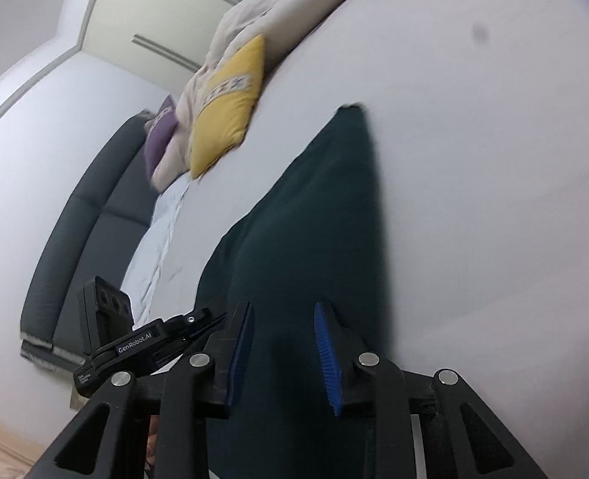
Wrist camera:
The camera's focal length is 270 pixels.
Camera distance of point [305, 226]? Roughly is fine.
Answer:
Approximately 6 inches.
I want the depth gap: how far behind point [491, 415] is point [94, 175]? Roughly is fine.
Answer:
63 inches, approximately.
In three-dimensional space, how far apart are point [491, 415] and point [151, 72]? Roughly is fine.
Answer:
They're about 144 inches apart.
